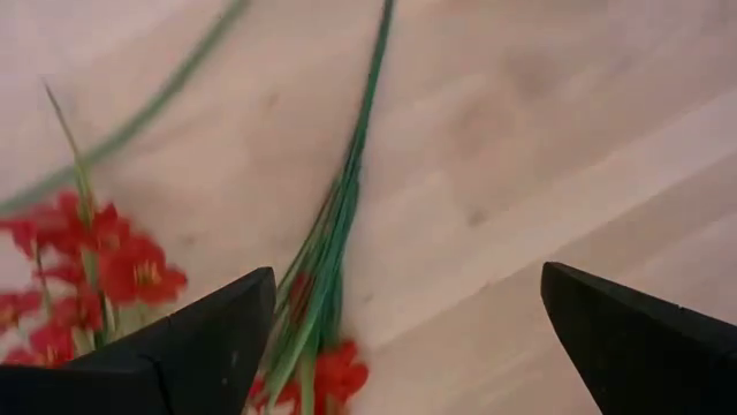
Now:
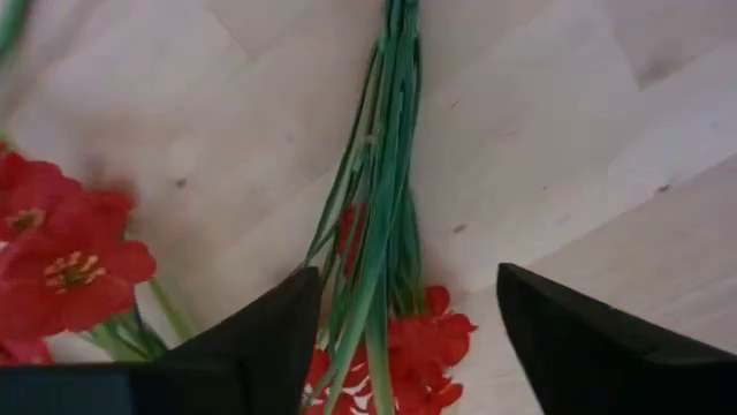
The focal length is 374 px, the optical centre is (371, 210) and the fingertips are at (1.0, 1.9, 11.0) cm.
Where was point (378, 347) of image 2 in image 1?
[309, 367]
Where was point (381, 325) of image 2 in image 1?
[313, 353]
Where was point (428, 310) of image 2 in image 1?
[342, 355]
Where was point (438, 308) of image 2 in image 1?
[348, 352]
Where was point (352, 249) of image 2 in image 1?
[299, 302]
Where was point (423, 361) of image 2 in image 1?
[335, 388]
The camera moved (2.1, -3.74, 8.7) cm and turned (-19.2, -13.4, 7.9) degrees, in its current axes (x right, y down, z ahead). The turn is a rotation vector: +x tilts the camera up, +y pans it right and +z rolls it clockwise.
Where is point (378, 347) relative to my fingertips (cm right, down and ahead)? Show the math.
Match in image 1: (309, 367)
Lens distortion: small
Corrected for the turn = (309, 367) rotated by (19.2, 13.4, -7.9) degrees = (411, 233)
Disparity in y = 233 - 347 = -114 px
Pixels from centre = 233 - 210 = 23 px
Depth = (focal length * move down - pixels from centre * move ahead) / disparity = (374 * (-3.74) - 23 * 8.7) / (-114) = (-1398.76 - 200.1) / (-114) = -1598.86 / (-114) = 14.0 cm
Right of the camera = (x - centre x) * depth / focal length = (378 - 371) * 14.0 / 374 = 0.3 cm
Down from the camera = (y - centre y) * depth / focal length = (347 - 210) * 14.0 / 374 = 5.1 cm
From the fingertips = (right, down, depth) - fingertips = (0.3, 5.1, 14.0) - (1.0, 1.9, 11.0) = (-0.7, 3.2, 3.0) cm
Between the fingers? no
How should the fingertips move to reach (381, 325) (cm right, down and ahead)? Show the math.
Match in image 1: (313, 353)
Lens distortion: small
Corrected for the turn = (313, 353) rotated by (19.2, 13.4, -7.9) degrees = (413, 221)
Disparity in y = 221 - 325 = -104 px
Pixels from centre = 221 - 210 = 11 px
Depth = (focal length * move down - pixels from centre * move ahead) / disparity = (374 * (-3.74) - 11 * 8.7) / (-104) = (-1398.76 - 95.7) / (-104) = -1494.46 / (-104) = 14.4 cm
Right of the camera = (x - centre x) * depth / focal length = (381 - 371) * 14.4 / 374 = 0.4 cm
Down from the camera = (y - centre y) * depth / focal length = (325 - 210) * 14.4 / 374 = 4.4 cm
From the fingertips = (right, down, depth) - fingertips = (0.4, 4.4, 14.4) - (1.0, 1.9, 11.0) = (-0.6, 2.5, 3.4) cm
Between the fingers? no
